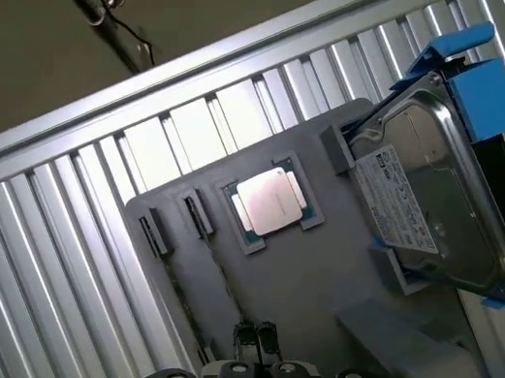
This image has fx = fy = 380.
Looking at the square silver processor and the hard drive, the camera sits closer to the hard drive.
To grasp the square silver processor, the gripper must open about 1.7 in.
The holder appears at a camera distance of 11.4 in.
